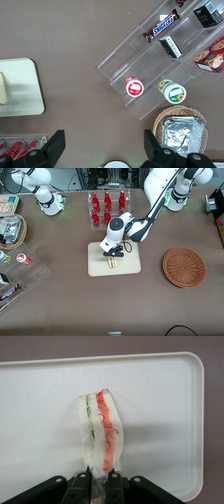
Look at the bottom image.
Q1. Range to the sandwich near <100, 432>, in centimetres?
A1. 15.8 centimetres, roughly.

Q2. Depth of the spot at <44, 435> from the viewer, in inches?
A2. Looks like 8.6 inches.

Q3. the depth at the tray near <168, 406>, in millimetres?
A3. It's 235 millimetres away.

